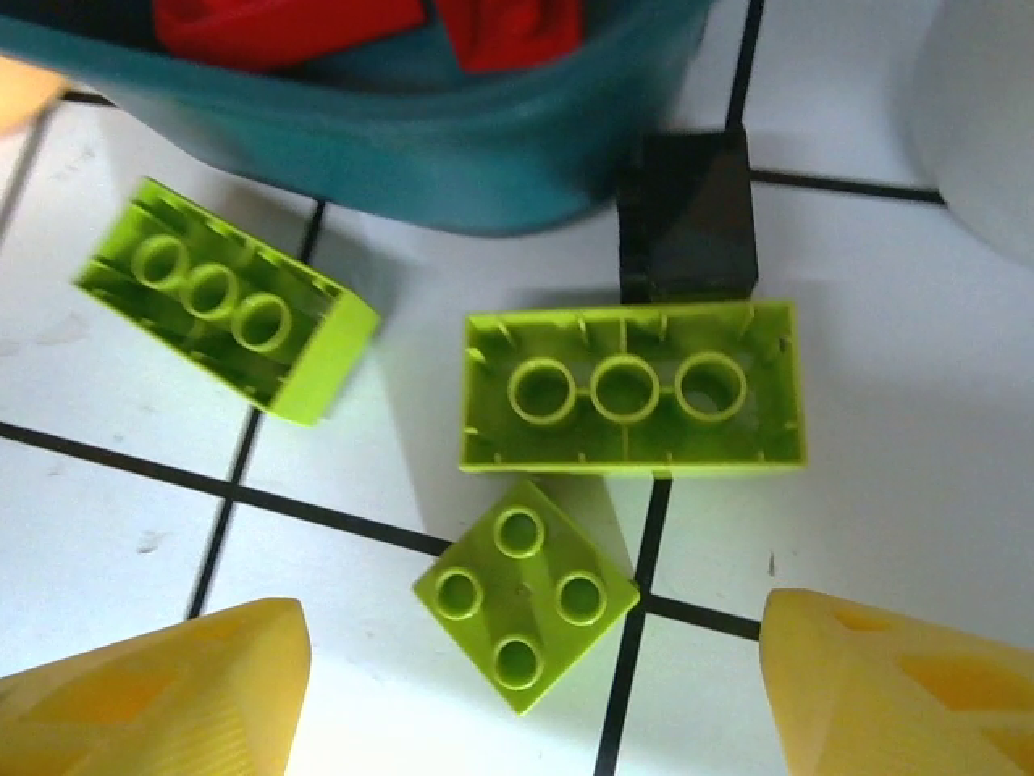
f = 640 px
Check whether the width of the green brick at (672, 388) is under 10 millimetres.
No.

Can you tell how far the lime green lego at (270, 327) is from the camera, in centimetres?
~14.5 centimetres.

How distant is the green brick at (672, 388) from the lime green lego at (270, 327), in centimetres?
~9.0 centimetres.

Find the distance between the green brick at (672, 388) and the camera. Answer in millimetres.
~122 millimetres.

